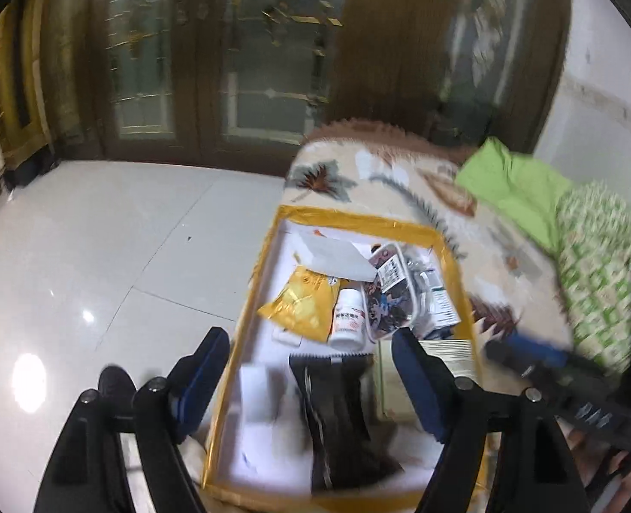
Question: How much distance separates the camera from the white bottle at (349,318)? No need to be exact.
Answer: The white bottle at (349,318) sits about 23 centimetres away.

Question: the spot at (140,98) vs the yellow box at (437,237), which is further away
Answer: It's the spot at (140,98).

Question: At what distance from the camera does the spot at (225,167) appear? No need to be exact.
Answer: It's 125 centimetres away.

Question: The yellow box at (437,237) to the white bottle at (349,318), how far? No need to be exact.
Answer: Close to 18 centimetres.

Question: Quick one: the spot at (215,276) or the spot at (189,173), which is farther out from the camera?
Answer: The spot at (189,173), it's more distant.

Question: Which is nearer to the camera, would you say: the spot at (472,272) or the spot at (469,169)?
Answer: The spot at (472,272), it seems.

